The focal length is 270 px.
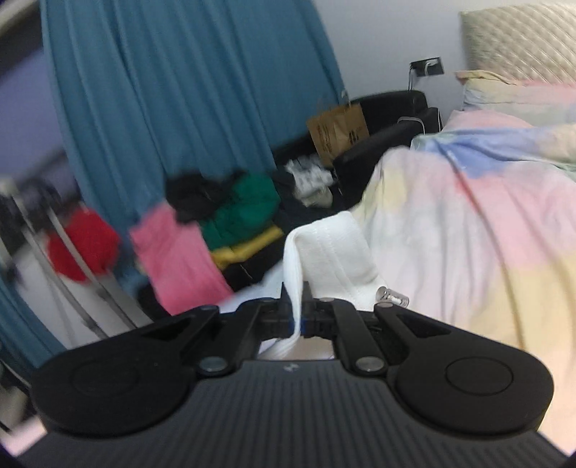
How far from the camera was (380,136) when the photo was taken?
871mm

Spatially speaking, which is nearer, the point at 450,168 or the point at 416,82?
the point at 450,168

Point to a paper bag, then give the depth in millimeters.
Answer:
(338, 130), 1173 millimeters

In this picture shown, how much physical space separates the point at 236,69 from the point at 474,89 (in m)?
1.14

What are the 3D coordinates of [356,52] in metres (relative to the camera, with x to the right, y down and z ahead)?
(0.371, -1.039, 1.305)

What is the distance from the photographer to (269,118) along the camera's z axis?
1.40 metres

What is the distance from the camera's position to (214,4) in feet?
3.40

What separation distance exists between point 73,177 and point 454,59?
1.97 meters

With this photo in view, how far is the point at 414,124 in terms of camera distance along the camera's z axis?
89.5cm

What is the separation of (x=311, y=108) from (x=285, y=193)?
843 mm

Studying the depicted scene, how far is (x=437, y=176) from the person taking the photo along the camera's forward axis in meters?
0.43

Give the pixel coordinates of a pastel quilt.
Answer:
(468, 223)

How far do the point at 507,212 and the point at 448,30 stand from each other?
1115 millimetres

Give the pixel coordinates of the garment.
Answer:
(331, 252)

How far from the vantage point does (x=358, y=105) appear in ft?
4.00

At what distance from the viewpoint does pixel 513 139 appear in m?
0.45

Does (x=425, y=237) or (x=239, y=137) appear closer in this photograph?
(x=425, y=237)

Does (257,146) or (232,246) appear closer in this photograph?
(232,246)

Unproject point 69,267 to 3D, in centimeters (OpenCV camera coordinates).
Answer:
(-96.6, 16.7, 84.6)

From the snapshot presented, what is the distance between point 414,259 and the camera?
0.32 m
